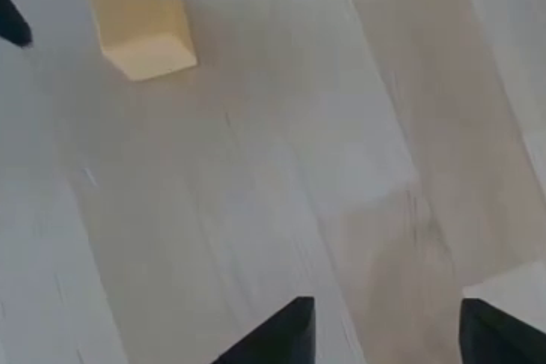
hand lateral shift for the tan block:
left by 85 mm
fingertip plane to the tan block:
103 mm
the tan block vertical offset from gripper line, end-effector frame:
up by 69 mm
